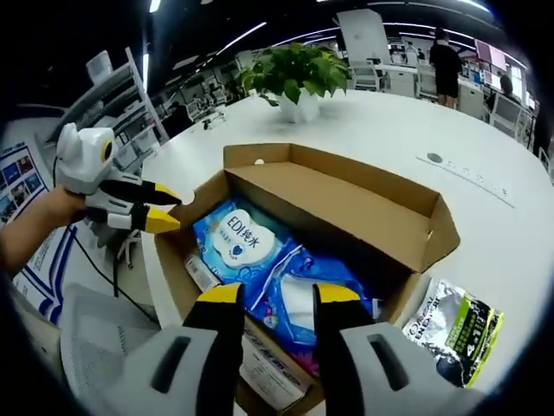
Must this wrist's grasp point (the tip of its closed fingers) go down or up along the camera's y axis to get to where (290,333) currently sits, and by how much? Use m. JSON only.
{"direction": "down", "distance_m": 0.053}

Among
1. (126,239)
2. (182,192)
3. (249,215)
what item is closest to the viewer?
(249,215)

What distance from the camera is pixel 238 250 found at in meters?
0.229

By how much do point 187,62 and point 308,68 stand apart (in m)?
6.498

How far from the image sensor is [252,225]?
0.821ft

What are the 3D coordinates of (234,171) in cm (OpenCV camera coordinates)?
(-6.8, -5.2, 27.6)

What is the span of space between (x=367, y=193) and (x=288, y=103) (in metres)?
0.454

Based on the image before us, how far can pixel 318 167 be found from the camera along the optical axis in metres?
0.330

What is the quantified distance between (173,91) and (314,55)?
658.0cm

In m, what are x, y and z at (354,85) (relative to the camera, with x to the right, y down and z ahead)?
(1.370, -2.132, 2.537)

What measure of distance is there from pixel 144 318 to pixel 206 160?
522 mm

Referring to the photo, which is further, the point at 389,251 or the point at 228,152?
the point at 228,152

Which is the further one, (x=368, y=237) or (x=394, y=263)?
(x=368, y=237)

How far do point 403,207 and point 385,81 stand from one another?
3197 millimetres

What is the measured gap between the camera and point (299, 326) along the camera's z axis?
134mm

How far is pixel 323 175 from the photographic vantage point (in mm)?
307

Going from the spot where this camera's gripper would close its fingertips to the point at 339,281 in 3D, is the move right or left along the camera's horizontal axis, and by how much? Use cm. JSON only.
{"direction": "right", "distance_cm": 4.1}

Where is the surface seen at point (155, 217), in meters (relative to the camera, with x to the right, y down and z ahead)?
(-0.140, 0.015, 0.176)

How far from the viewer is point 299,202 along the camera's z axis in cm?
18.7

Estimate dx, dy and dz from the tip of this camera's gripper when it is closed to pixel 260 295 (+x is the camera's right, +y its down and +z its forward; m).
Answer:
(-0.030, 0.039, 0.046)

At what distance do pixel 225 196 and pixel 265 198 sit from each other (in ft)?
0.345

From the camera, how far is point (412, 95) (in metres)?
1.805

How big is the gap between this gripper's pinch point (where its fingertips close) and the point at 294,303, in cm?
4.6

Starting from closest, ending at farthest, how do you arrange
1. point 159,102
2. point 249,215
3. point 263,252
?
1. point 263,252
2. point 249,215
3. point 159,102

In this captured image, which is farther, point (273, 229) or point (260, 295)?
point (273, 229)

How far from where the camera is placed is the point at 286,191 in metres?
0.213

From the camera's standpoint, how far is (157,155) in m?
1.040
